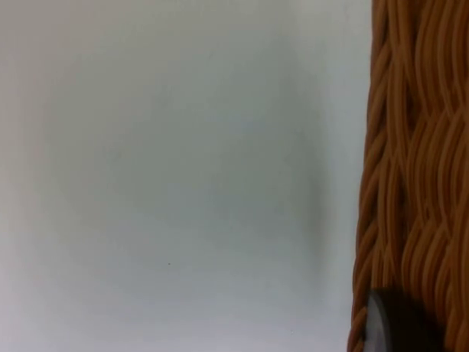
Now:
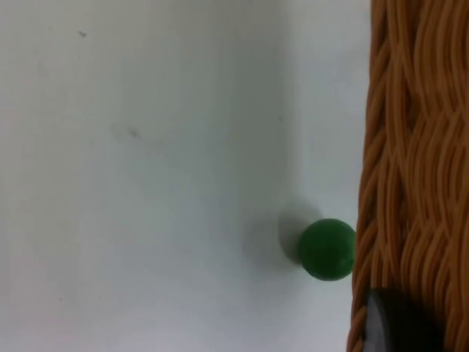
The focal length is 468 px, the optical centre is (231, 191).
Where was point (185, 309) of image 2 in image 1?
hidden
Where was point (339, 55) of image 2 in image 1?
out of view
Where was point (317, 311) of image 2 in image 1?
out of view
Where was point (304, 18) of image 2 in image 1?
out of view
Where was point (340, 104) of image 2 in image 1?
out of view
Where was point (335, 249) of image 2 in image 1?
out of view
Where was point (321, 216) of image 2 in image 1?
out of view
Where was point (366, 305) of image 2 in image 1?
on the gripper
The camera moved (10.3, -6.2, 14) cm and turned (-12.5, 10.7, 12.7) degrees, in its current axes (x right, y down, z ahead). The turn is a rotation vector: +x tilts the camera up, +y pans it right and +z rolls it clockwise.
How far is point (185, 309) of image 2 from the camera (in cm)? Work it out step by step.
Match in image 1: hidden, so can't triangulate
Depth by eye ≈ 30.0 cm
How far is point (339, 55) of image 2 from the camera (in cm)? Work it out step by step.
Match in image 1: out of view, so can't triangulate
Depth by eye ≈ 36.4 cm
